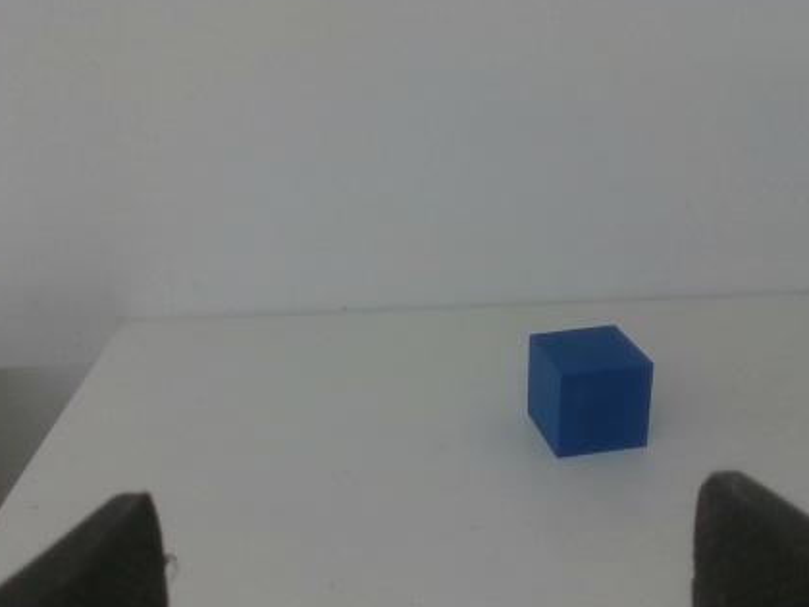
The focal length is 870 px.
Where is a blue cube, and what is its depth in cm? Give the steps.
Pixel: (590, 370)
Edge pixels: (584, 330), (597, 451)
Apparent size = sqrt((597 - 584)^2 + (451 - 330)^2) = 122 px
Actual size: about 6.6 cm
Distance = focal length * actual size / apparent size = 870 * 6.6 / 122 = 47.1 cm
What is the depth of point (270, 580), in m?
0.389
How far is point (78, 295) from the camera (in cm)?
64.3
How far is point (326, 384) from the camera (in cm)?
55.2
